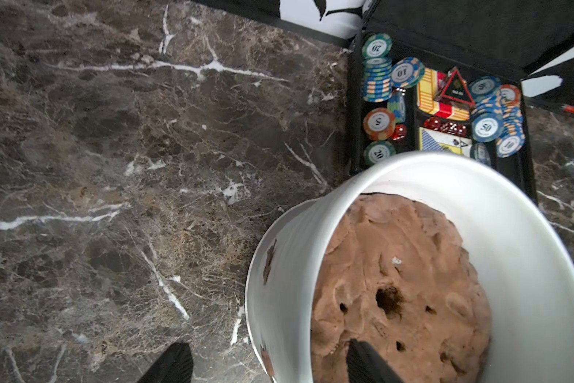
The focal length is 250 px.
What's the along-axis gap between the gripper tips and the lumpy brown mound @ 400,293 (inches)?
Answer: 3.2 inches
Where is the lumpy brown mound @ 400,293 left-right relative to the gripper fingers, and how far (inches)?
Answer: 4.0 inches right
